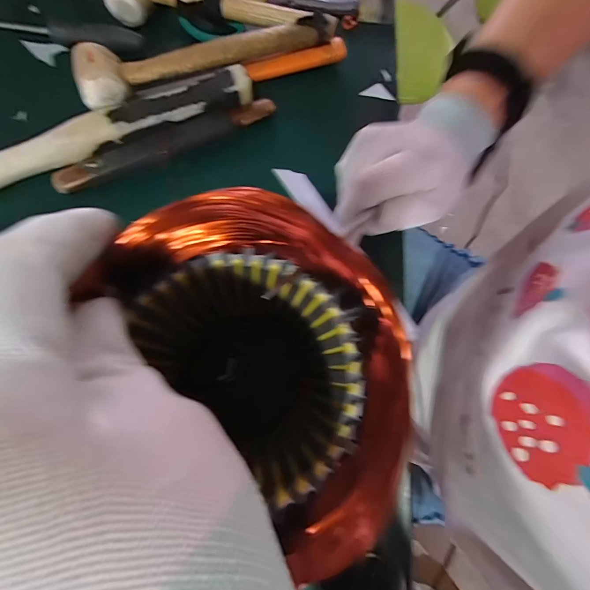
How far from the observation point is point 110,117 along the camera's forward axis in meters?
0.276

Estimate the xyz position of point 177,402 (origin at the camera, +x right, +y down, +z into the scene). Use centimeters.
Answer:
(-3.5, 3.2, 8.5)

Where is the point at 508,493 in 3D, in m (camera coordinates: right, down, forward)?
(0.125, 0.116, 0.166)

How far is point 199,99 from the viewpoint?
28.8 centimetres

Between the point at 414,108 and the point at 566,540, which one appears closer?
the point at 566,540

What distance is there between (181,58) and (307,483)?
0.386 m

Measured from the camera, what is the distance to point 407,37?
0.677m

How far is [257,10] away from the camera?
32.3 cm

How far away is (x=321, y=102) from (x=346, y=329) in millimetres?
306

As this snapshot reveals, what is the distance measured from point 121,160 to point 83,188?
0.048 meters

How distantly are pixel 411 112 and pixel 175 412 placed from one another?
990mm

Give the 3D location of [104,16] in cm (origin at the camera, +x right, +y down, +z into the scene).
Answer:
(-22.6, -33.1, 33.7)

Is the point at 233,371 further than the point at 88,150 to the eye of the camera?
No

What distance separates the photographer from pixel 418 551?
707mm

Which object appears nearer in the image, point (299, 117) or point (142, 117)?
point (142, 117)

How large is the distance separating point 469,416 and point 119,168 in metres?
0.388

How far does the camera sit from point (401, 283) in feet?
1.606

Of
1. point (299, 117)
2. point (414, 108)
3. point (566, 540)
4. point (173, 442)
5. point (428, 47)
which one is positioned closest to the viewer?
point (173, 442)

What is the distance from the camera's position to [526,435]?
166 mm

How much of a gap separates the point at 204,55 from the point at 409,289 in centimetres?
42.0

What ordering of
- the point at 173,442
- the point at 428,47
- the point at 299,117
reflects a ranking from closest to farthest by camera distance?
1. the point at 173,442
2. the point at 299,117
3. the point at 428,47

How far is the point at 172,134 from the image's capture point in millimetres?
288

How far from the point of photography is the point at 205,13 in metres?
0.340
